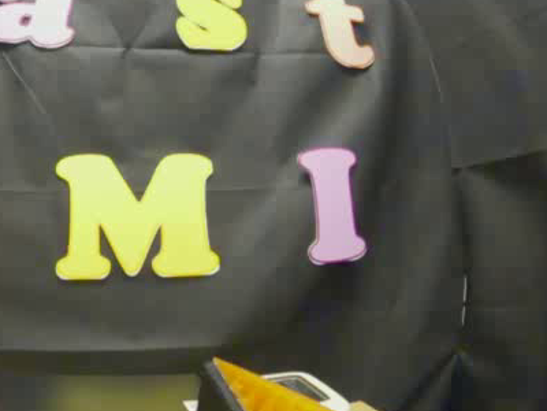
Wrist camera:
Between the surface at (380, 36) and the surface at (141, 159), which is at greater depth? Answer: The surface at (380, 36).
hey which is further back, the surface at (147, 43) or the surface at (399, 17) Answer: The surface at (399, 17).
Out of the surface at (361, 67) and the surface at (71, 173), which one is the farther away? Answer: The surface at (361, 67).
